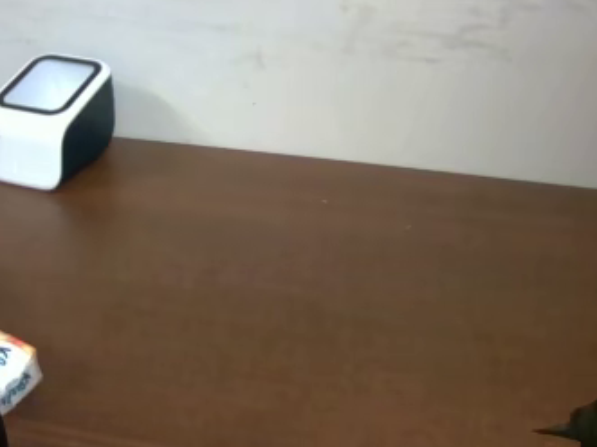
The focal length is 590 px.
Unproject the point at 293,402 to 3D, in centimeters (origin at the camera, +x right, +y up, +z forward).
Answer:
(-0.3, -10.0, 32.6)

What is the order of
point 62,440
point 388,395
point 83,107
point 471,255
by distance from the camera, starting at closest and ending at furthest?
point 62,440
point 388,395
point 471,255
point 83,107

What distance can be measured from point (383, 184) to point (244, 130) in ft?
0.515

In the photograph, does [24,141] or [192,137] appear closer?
[24,141]

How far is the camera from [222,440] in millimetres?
298

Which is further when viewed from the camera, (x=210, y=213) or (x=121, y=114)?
(x=121, y=114)

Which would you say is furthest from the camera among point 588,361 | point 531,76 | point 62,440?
point 531,76

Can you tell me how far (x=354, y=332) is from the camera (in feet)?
1.257

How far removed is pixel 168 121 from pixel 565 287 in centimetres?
41.3

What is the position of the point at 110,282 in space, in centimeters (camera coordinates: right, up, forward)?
(-13.2, -4.1, 40.6)

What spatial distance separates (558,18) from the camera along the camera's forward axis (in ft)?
1.778

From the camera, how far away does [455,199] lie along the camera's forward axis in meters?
0.571

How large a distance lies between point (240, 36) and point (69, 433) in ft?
1.336

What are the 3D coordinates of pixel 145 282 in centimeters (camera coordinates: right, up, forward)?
(-10.8, -4.1, 41.0)

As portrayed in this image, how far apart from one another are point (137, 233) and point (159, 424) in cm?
19.9

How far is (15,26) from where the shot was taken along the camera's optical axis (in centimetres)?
58.3

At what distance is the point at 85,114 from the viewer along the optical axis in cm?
51.8

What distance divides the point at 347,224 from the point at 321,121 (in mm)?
146

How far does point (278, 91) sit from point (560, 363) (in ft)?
1.195

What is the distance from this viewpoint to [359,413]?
0.323 meters

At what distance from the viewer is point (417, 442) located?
30.9cm

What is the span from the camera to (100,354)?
0.344 metres

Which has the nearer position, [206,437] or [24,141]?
[206,437]
